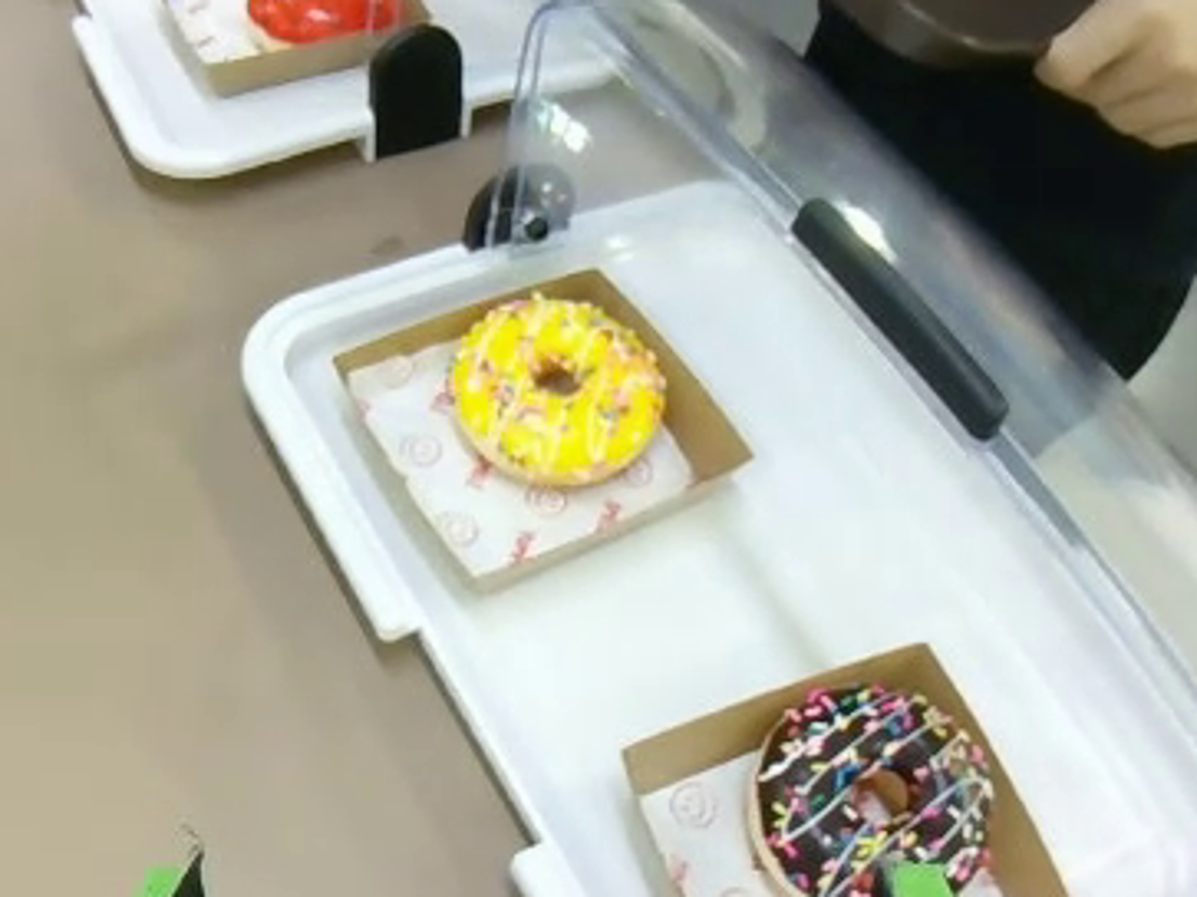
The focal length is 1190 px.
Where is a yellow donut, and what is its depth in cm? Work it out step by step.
Location: (562, 390)
Opposite edges: (468, 332), (641, 453)
Span in pixels = sqrt((641 - 468)^2 + (453 - 332)^2) = 211 px
Physical span: about 9.5 cm
Depth = focal length * physical span / span in pixels = 1190 * 9.5 / 211 = 53.6 cm
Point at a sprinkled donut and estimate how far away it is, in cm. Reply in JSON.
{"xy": [868, 770], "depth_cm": 42.6}
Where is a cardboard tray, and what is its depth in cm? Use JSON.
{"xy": [255, 74], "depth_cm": 63.4}
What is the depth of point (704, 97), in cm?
40.4
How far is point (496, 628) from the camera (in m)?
0.48
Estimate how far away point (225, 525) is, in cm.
50.2
